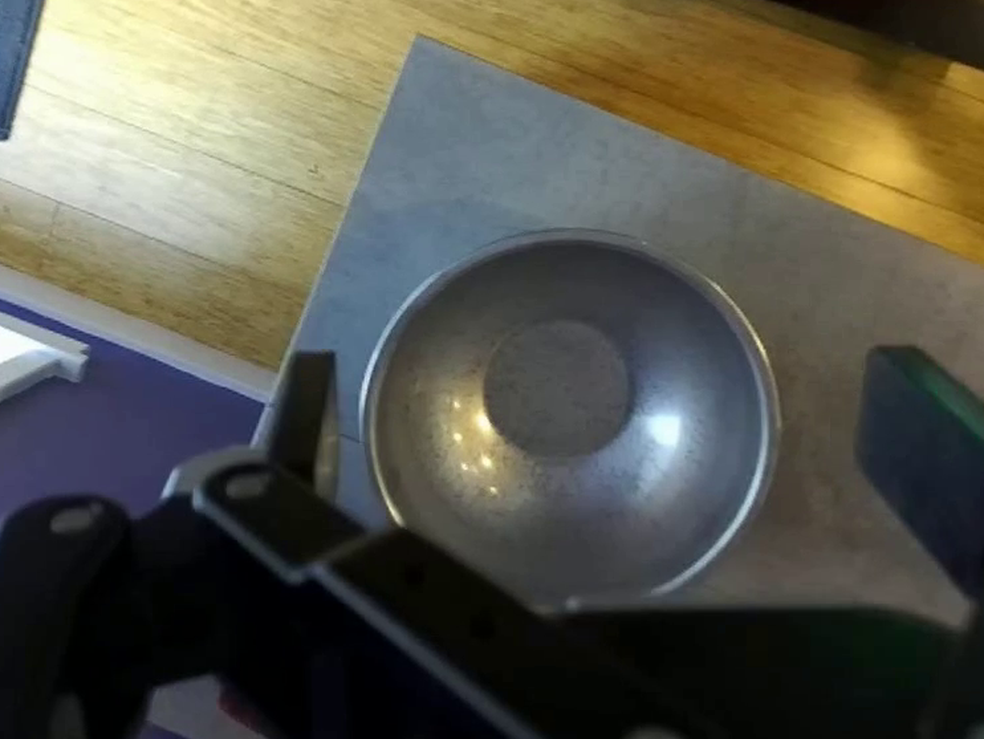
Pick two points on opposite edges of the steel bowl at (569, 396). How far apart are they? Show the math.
True span: about 19.5 cm
Edges: (402, 308), (746, 518)
Apparent span = sqrt((746 - 402)^2 + (518 - 308)^2) = 403 px
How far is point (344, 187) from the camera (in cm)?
136.5
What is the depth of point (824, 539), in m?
0.531
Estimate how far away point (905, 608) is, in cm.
53.2
